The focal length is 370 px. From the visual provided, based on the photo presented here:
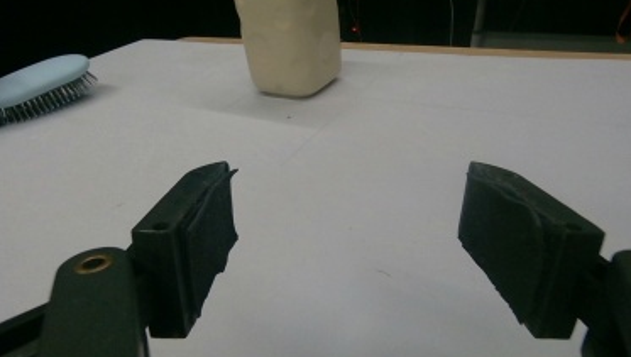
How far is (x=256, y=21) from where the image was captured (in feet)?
1.119

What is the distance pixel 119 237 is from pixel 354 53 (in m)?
0.376

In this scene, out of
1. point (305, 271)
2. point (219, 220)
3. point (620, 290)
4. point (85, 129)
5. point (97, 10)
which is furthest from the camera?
point (97, 10)

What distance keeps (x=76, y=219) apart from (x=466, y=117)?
0.990ft

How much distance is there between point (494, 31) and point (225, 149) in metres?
1.619

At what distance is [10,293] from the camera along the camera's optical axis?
197 millimetres

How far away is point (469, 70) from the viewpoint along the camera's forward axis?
0.393 m

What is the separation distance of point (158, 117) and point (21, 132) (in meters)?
0.148

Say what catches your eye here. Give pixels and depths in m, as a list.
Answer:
- hairbrush (31, 80): 0.417 m
- cream cup (290, 32): 0.331 m

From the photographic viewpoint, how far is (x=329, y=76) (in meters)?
0.383

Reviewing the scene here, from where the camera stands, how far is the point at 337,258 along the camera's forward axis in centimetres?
19.3

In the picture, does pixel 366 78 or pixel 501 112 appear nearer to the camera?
pixel 501 112

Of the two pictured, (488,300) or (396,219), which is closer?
(488,300)

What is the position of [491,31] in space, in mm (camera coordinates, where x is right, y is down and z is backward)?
(752, -629, -1556)

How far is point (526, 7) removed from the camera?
1451 millimetres

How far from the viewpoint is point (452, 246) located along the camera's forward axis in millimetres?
191

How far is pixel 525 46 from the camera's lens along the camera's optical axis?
1.504 m

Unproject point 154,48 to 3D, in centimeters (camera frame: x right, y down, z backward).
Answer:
(-27.8, -22.6, -63.5)
